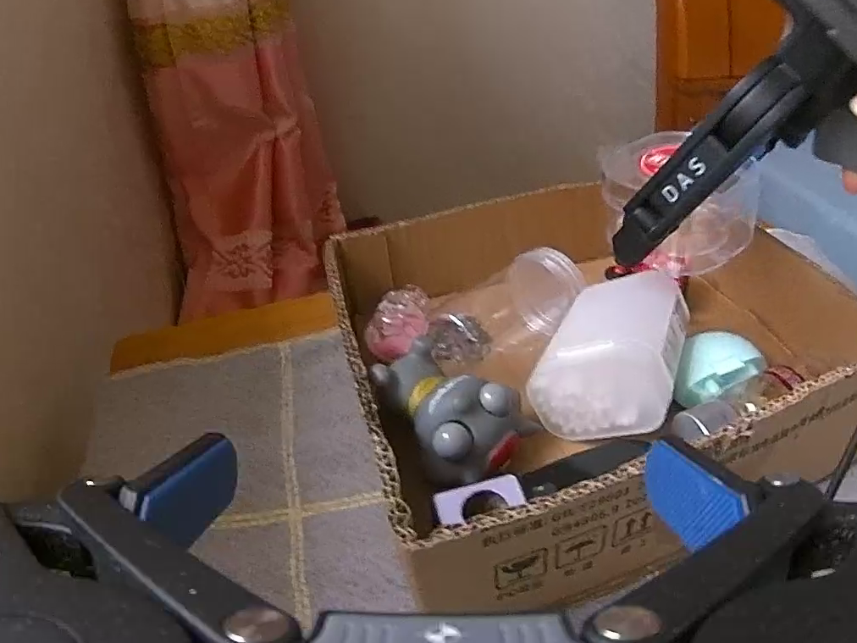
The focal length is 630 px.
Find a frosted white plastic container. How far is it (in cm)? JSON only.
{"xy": [611, 366], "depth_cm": 27.6}
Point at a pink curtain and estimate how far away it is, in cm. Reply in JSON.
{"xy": [221, 59], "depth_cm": 74.2}
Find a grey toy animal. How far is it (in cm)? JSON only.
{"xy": [457, 415], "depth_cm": 27.5}
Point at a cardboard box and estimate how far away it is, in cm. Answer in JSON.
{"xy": [534, 557], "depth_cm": 21.3}
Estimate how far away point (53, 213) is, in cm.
48.0
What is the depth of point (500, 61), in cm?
118.2
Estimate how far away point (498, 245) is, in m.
0.438
